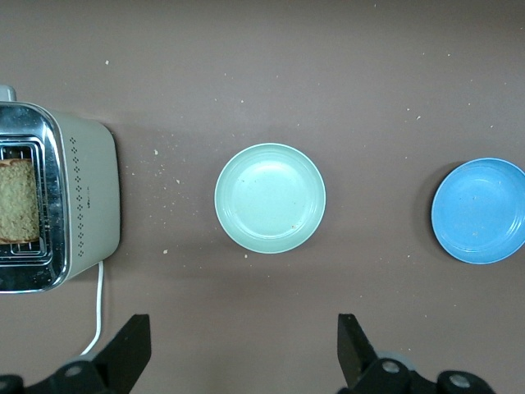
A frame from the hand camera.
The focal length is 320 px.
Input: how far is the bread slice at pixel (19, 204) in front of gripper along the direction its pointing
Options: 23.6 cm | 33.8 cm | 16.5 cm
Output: 23.6 cm
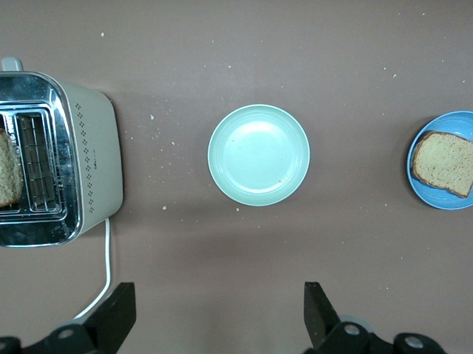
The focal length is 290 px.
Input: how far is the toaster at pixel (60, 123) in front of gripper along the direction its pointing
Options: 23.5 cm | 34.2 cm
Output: 23.5 cm
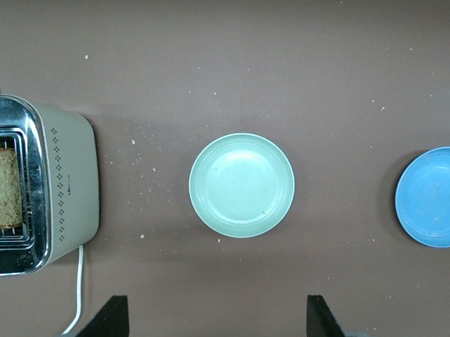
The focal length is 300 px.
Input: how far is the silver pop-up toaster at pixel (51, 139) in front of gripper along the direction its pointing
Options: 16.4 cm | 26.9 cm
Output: 26.9 cm
